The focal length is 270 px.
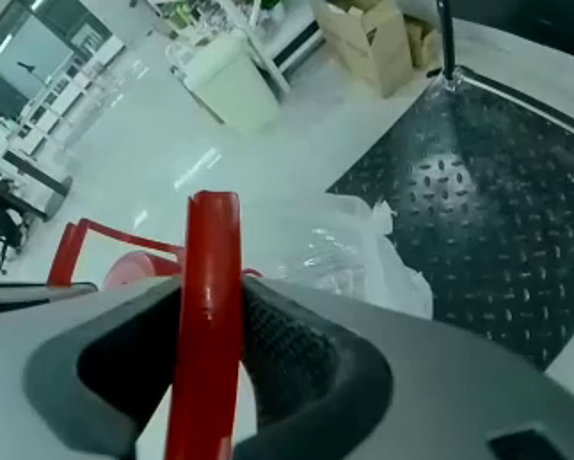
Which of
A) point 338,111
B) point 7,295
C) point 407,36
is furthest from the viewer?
point 338,111

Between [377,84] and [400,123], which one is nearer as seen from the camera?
[400,123]

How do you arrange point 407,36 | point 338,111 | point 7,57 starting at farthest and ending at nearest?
point 7,57 > point 338,111 > point 407,36

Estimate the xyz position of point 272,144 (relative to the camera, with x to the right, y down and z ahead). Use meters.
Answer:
(-0.053, -0.358, 1.112)

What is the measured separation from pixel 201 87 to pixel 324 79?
55.7 cm

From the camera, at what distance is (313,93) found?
3.592 feet

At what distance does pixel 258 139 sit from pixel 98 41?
16.663ft

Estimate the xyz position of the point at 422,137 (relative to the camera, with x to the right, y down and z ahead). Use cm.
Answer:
(34.4, -20.8, 63.6)

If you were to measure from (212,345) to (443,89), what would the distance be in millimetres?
805

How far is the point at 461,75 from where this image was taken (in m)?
0.593

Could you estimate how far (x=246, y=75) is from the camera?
930 millimetres

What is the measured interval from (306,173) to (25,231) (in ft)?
11.113

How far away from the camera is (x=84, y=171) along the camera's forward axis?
2.136 metres

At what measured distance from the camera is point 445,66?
0.566m

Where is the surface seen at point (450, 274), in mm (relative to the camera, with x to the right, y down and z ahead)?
(320, 98, 532)

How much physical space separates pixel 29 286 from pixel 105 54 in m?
5.707

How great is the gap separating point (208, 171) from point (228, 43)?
0.637 metres

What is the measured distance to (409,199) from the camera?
61.3cm

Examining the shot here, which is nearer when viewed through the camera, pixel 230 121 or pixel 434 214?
pixel 434 214

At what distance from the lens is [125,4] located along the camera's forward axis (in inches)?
119.65

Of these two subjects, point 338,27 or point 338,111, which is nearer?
point 338,27

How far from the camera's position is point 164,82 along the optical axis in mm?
2031

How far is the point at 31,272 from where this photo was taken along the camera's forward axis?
1.904 m
